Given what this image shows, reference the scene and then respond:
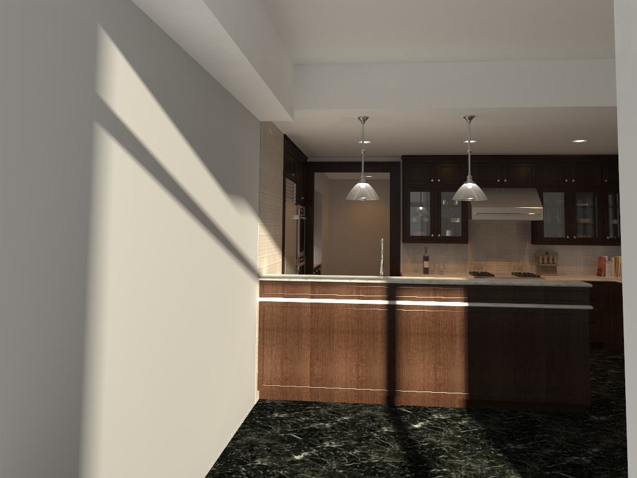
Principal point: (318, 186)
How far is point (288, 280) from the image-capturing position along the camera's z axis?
4888 mm

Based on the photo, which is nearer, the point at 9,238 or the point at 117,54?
the point at 9,238

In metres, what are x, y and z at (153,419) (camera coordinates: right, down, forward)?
(-0.78, 1.10, 2.59)

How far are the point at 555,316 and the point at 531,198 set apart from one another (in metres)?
3.13

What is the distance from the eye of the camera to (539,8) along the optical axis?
11.9 feet

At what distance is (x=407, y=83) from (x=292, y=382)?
111 inches

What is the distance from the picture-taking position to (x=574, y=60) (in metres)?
4.72

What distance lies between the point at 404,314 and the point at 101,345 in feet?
10.4

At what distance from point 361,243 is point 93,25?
32.6ft

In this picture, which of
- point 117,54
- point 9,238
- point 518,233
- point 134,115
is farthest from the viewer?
point 518,233

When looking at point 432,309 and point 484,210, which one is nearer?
point 432,309

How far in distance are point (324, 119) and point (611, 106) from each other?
8.29ft

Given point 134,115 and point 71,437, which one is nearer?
point 71,437

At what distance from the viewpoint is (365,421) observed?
14.4 feet

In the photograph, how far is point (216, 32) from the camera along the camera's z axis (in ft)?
8.91

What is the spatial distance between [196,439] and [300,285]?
1.86 metres

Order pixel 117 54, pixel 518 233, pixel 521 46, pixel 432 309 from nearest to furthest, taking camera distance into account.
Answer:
pixel 117 54 → pixel 521 46 → pixel 432 309 → pixel 518 233

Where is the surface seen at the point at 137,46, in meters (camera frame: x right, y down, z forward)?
(-0.79, -0.61, 2.40)

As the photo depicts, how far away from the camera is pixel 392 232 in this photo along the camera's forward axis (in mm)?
8102

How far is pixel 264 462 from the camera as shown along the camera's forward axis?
142 inches

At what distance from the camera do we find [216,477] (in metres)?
3.37

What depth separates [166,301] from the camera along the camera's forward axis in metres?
2.74

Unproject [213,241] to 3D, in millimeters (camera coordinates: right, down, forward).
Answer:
(-677, 351, 3525)
